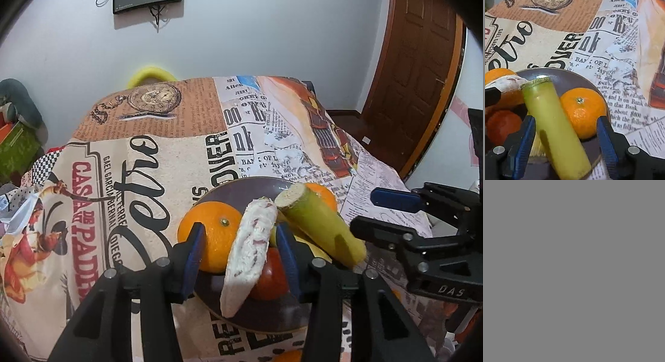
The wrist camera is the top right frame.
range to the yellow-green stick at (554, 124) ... 14.6 cm.
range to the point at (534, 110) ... 15.0 cm.
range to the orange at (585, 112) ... 17.3 cm.
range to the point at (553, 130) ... 14.4 cm.
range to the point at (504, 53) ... 31.1 cm.
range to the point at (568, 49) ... 31.0 cm.
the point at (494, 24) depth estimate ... 38.0 cm.
